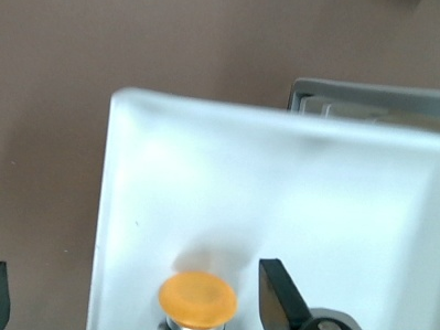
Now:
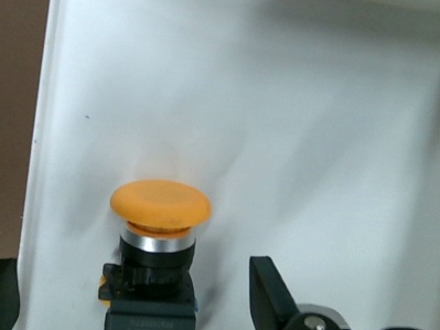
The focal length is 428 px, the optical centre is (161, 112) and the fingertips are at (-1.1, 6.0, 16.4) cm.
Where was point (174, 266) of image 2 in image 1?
out of view
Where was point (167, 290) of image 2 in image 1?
out of view
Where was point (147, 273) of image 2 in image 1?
out of view
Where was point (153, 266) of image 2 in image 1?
out of view
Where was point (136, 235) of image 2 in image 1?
[178, 325]
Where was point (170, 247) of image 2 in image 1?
out of view
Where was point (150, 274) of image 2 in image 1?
out of view
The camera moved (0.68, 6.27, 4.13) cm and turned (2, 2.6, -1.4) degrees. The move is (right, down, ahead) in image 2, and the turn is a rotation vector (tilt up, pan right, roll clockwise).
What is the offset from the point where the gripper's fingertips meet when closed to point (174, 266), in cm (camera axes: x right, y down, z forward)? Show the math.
Same point in image 1: out of view, so can't triangulate
Depth by eye: about 15.2 cm
Right of the camera = (x - centre x) * depth / focal length = (174 - 161) * 15.2 / 428 = 0.5 cm
Down from the camera = (y - centre y) * depth / focal length = (266 - 112) * 15.2 / 428 = 5.5 cm
Offset = (right, down, depth) - fingertips = (0.5, 5.5, 15.2) - (-1.1, 6.0, 16.4) = (1.6, -0.5, -1.2) cm
Between the fingers? yes
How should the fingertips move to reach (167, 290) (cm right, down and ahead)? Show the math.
Same point in image 1: out of view, so can't triangulate
Depth by eye: about 15.3 cm
Right of the camera = (x - centre x) * depth / focal length = (167 - 161) * 15.3 / 428 = 0.2 cm
Down from the camera = (y - centre y) * depth / focal length = (290 - 112) * 15.3 / 428 = 6.4 cm
Offset = (right, down, depth) - fingertips = (0.2, 6.4, 15.3) - (-1.1, 6.0, 16.4) = (1.3, 0.4, -1.1) cm
Between the fingers? yes
